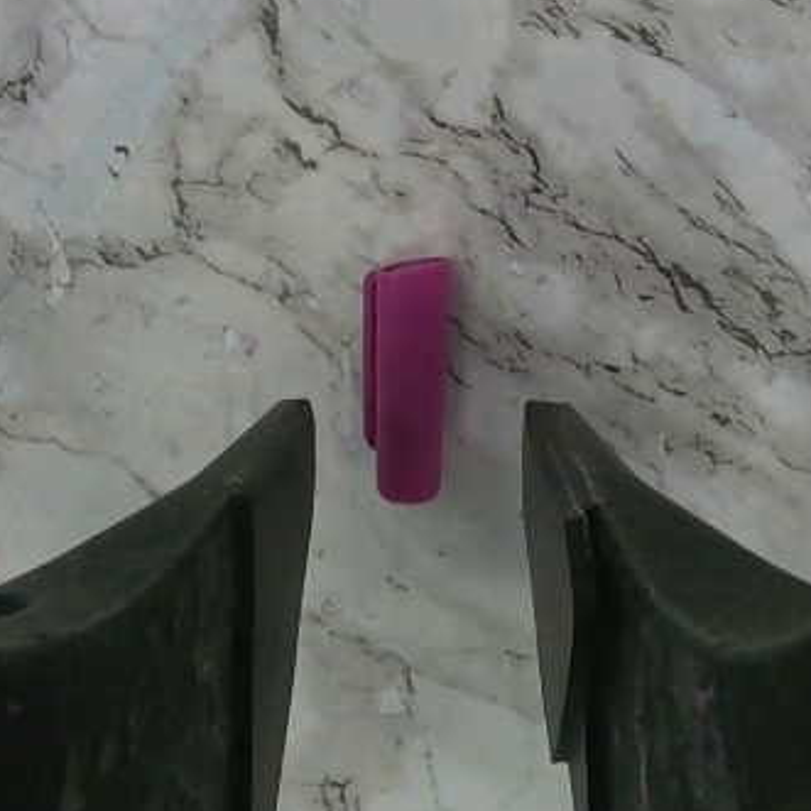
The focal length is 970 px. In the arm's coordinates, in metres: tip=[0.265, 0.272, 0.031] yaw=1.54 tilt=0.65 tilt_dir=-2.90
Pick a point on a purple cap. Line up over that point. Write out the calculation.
Purple cap: at (410, 380)
Where the gripper would land: (428, 401)
Error right in the image ≈ -0.003 m
Error up in the image ≈ 0.004 m
Image right, in the arm's axes = (cos(yaw), sin(yaw)) = (cos(1.54), sin(1.54)) = (0.031, 1.000)
Image up, in the arm's axes = (-sin(yaw), cos(yaw)) = (-1.000, 0.031)
Move = error right * image right + error up * image up = -0.003 * (0.031, 1.000) + 0.004 * (-1.000, 0.031) = (-0.004, -0.003) m
Goal = tip + move = (0.265, 0.272) + (-0.004, -0.003) = (0.261, 0.269) m
Length of the move = sqrt((-0.004)^2 + (-0.003)^2) = 0.005 m
Lined up before the move (within 0.02 m)? 0.005 < 0.02, so yes
